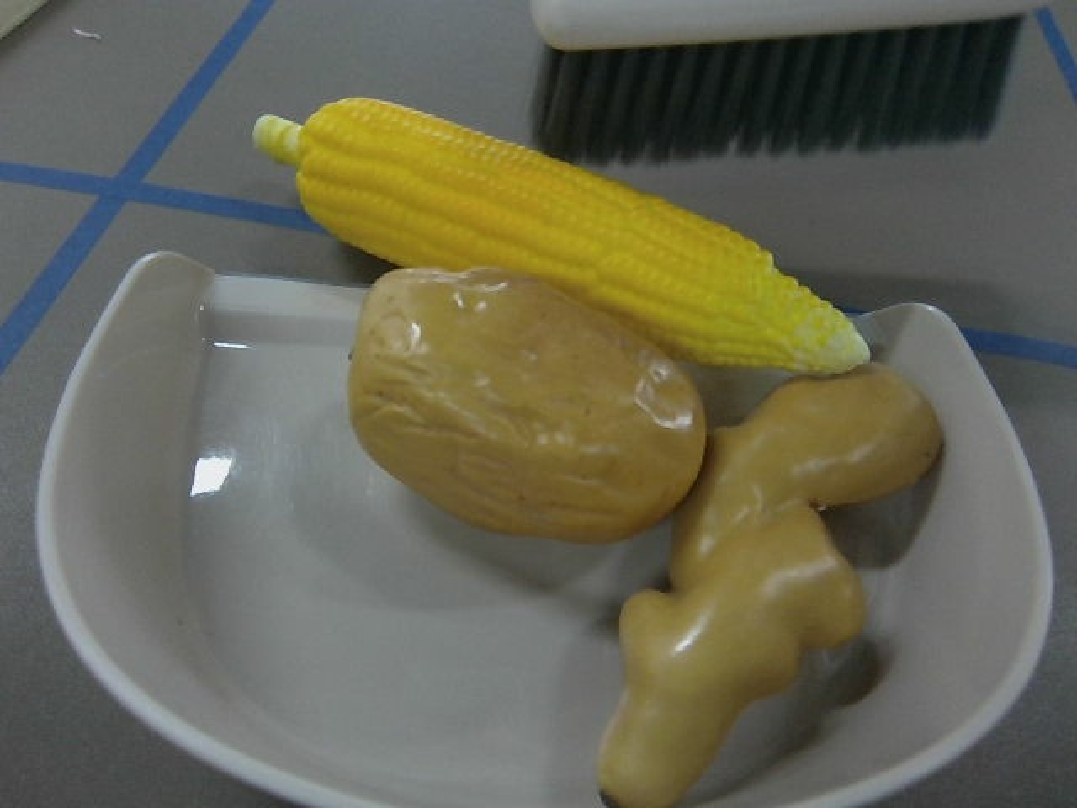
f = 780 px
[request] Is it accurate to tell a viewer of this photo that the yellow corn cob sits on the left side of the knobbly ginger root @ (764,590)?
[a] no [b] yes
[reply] [b]
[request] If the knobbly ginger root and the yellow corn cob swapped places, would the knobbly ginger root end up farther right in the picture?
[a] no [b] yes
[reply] [a]
